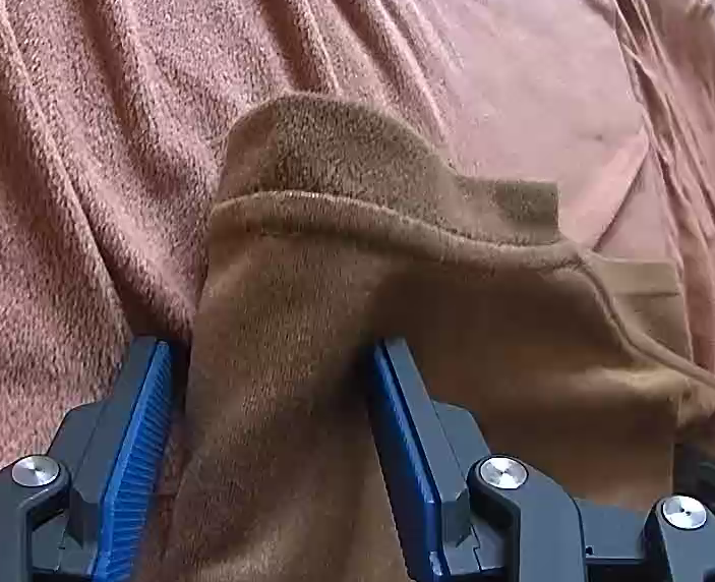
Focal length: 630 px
Input: Which is nearer in depth, the point at (x=695, y=328) or the point at (x=184, y=386)?
a) the point at (x=695, y=328)
b) the point at (x=184, y=386)
Output: b
Input: Of the point at (x=515, y=409) and the point at (x=177, y=152), which sits deeper in the scene?
a) the point at (x=515, y=409)
b) the point at (x=177, y=152)
Output: a
Input: The point at (x=292, y=292) or the point at (x=577, y=377), which one's closer?
a) the point at (x=292, y=292)
b) the point at (x=577, y=377)
Output: a
Input: Between the point at (x=515, y=409) and the point at (x=177, y=152), how far is it?
a) 39.2 cm
b) 76.6 cm
c) 20.0 cm
d) 10.2 cm
Output: d
Input: Are the camera and the point at (x=608, y=41) separated by more than 20 cm?
a) No
b) Yes
Output: b
Input: Using depth, how far is the point at (x=292, y=292) from the point at (x=184, y=386)?
a) 6.2 cm
b) 11.9 cm
c) 3.3 cm
d) 1.7 cm
Output: c
